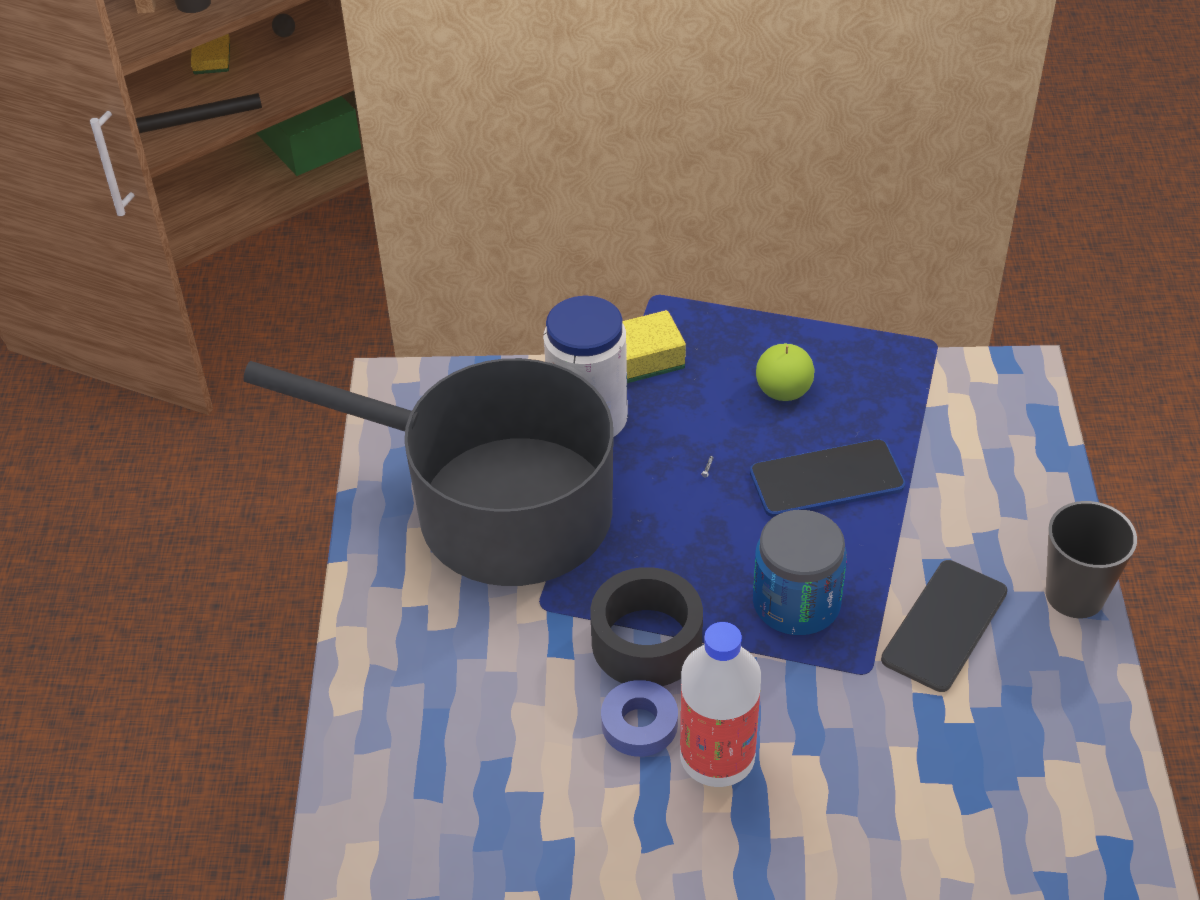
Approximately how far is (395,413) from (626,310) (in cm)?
64.4

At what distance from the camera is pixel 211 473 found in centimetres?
265.6

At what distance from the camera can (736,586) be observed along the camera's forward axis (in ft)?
5.582

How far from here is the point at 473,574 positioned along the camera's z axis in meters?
1.707

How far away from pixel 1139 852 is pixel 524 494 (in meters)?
0.672

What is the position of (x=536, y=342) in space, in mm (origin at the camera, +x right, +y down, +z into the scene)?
(-84, -142, 2332)

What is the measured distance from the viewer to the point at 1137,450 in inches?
104.06

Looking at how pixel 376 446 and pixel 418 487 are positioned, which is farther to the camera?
pixel 376 446

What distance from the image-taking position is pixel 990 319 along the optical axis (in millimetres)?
2303

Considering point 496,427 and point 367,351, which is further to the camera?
point 367,351

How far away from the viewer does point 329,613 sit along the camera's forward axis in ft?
5.553

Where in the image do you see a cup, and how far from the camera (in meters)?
[1088,544], 1.674 meters

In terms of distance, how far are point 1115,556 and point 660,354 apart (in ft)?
1.683

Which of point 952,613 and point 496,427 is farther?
point 496,427

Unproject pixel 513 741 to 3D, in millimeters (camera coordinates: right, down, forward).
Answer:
(-78, 262, 1591)

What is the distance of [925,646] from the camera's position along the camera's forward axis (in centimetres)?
164.0

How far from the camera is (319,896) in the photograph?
1491mm

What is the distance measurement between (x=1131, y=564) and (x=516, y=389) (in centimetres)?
112.2
